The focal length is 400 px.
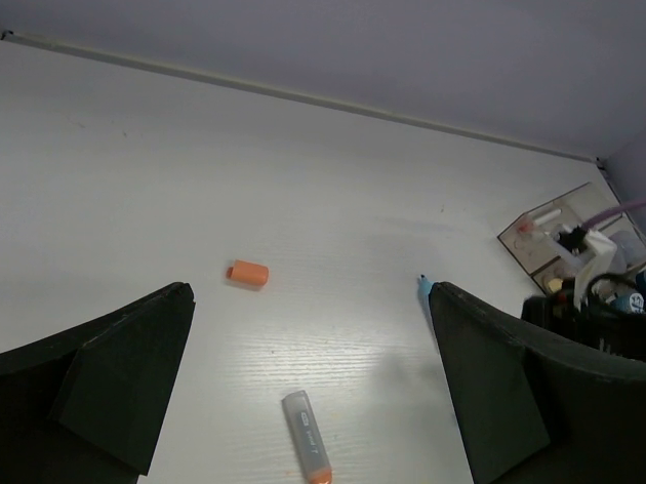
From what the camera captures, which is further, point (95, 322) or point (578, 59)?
point (578, 59)

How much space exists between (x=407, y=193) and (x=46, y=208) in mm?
468

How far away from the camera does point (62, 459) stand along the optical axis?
0.079 m

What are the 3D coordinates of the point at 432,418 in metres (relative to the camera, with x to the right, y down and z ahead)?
(0.121, 0.195, 0.437)

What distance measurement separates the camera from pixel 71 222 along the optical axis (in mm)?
425

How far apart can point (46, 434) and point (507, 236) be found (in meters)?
0.644

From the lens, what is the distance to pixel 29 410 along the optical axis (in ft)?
0.231

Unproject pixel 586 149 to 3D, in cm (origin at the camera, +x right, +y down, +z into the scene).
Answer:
(57.3, -20.2, 86.3)

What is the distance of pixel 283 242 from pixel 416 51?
38.5 cm

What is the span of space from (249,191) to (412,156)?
0.298 meters

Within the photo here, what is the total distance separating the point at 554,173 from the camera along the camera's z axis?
0.789 metres

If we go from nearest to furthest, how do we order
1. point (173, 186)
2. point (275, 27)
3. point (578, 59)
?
point (173, 186) < point (275, 27) < point (578, 59)

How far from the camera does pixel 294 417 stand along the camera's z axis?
1.261 ft

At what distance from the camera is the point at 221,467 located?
35.1cm

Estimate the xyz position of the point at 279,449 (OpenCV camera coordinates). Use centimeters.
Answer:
(-4.1, 19.5, 37.2)

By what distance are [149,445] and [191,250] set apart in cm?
35.3

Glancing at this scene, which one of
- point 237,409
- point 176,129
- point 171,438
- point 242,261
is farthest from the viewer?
point 176,129

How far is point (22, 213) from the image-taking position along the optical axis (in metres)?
0.412

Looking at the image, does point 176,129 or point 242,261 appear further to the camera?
point 176,129

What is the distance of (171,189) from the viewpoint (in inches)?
19.15

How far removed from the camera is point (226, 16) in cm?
56.1

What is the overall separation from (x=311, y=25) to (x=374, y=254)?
1.136ft

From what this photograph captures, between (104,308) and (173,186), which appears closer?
(104,308)
